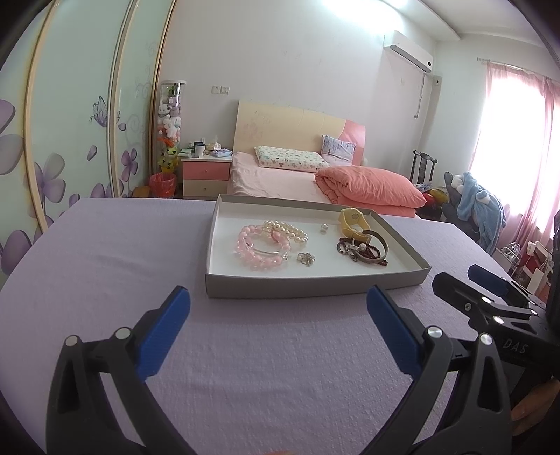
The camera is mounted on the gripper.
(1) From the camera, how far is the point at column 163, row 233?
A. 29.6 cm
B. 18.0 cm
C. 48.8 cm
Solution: A
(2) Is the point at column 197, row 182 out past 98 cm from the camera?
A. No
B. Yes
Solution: B
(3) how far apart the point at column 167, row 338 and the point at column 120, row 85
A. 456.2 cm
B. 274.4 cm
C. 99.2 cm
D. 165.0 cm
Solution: D
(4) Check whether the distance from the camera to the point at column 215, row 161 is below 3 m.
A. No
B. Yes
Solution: B
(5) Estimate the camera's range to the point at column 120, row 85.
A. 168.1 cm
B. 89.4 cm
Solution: B
